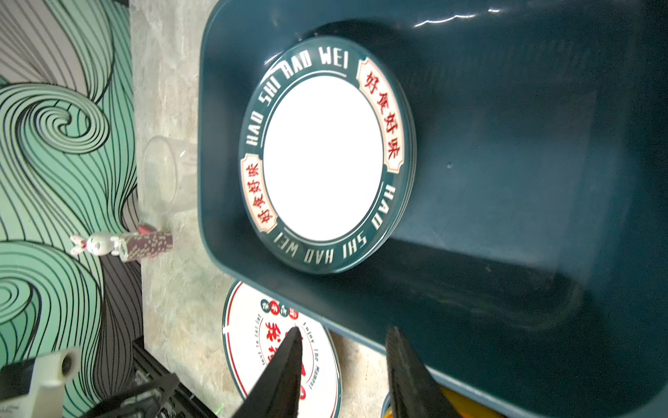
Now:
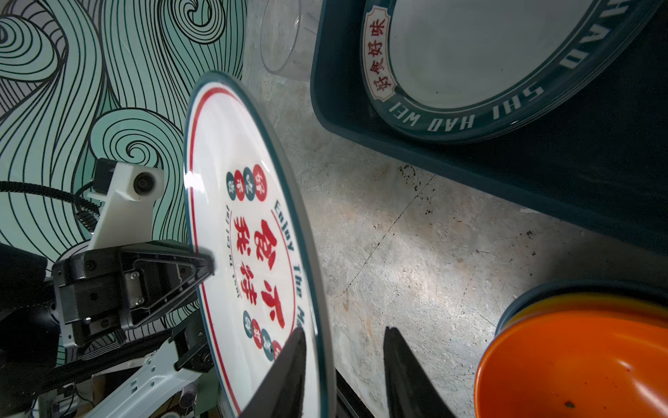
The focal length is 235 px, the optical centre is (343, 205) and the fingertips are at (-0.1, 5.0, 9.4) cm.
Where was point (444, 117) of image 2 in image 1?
[315, 249]
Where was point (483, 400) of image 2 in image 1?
out of view
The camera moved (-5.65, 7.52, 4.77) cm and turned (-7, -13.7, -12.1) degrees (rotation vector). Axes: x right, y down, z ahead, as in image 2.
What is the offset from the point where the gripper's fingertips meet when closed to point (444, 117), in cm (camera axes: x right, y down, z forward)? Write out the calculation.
Match in image 1: (315, 249)
Lens distortion: small, but non-square pixels can throw off triangulation
Estimated depth ≈ 18.4 cm
Right of the camera ≈ 7.9 cm
Down from the camera ≈ -6.4 cm
From the fingertips = (right, down, depth) - fingertips = (7.9, -6.4, 18.4) - (-0.1, 5.0, 9.4) = (8.0, -11.4, 9.0) cm
Between the fingers? no
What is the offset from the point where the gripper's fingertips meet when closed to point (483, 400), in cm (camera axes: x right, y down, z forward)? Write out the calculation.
Match in image 1: out of view, so can't triangulate
Estimated depth ≈ 12.6 cm
Right of the camera ≈ 7.5 cm
Down from the camera ≈ 9.8 cm
From the fingertips = (right, down, depth) - fingertips = (7.5, 9.8, 12.6) - (-0.1, 5.0, 9.4) = (7.6, 4.8, 3.2) cm
Between the fingers? no
